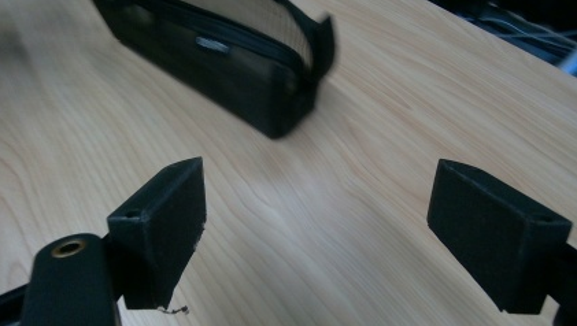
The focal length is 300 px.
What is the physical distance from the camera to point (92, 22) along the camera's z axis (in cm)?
29.5

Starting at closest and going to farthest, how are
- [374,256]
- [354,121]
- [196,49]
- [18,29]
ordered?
[374,256] < [196,49] < [354,121] < [18,29]

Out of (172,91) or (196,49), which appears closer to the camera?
(196,49)

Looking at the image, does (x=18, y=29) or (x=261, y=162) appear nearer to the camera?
(x=261, y=162)

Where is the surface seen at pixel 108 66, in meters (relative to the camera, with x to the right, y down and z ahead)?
(-0.157, -0.084, 0.257)

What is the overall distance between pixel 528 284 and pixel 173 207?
8.7 cm

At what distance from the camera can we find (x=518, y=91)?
0.285m

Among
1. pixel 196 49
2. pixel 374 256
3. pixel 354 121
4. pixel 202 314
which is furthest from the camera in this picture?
pixel 354 121

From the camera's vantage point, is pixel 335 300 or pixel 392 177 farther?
pixel 392 177

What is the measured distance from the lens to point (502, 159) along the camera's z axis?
22.9cm

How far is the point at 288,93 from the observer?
190mm

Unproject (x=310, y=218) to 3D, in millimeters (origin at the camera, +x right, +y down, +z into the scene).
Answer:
(14, 35, 186)

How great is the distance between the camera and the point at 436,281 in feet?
0.555

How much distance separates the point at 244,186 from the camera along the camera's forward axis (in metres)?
0.196

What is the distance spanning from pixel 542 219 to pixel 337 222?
126 millimetres

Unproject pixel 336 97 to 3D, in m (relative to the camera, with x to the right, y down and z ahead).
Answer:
(0.041, -0.056, 0.257)

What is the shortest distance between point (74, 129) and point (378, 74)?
10.10 inches

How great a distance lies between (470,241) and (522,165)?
196mm

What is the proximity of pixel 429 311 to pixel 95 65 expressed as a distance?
0.311m

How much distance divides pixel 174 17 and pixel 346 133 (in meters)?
0.145

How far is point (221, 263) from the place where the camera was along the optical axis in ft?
0.540

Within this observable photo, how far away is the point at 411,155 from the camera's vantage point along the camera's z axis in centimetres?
22.4

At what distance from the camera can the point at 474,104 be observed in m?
0.266
